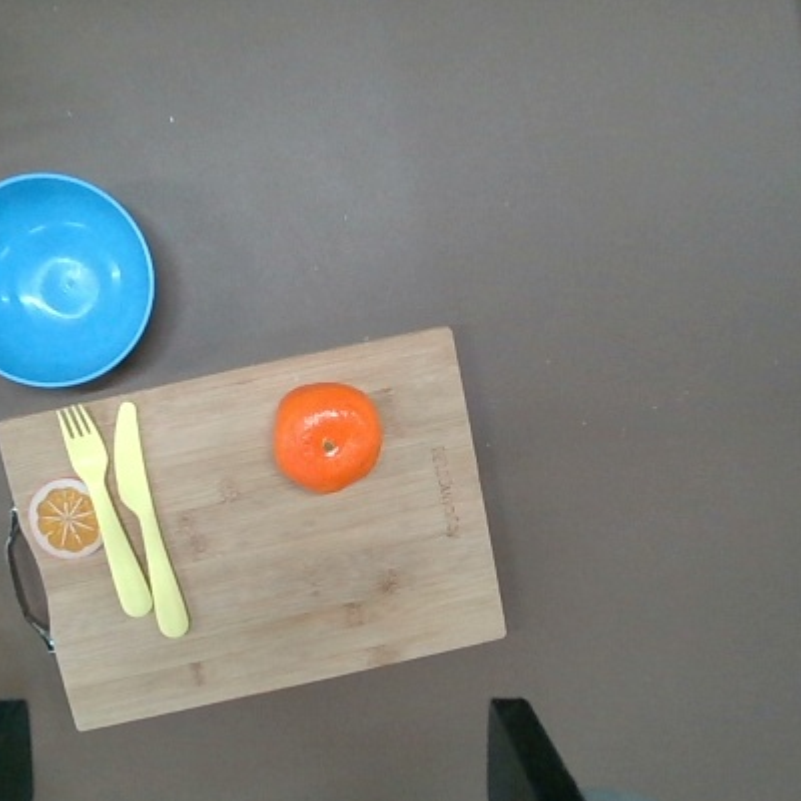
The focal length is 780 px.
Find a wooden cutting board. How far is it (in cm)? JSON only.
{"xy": [307, 585], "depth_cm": 56.8}
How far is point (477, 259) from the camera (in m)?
0.56
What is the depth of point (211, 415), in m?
0.55
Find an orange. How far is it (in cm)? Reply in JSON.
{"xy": [329, 435], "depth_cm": 50.1}
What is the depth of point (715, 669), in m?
0.61
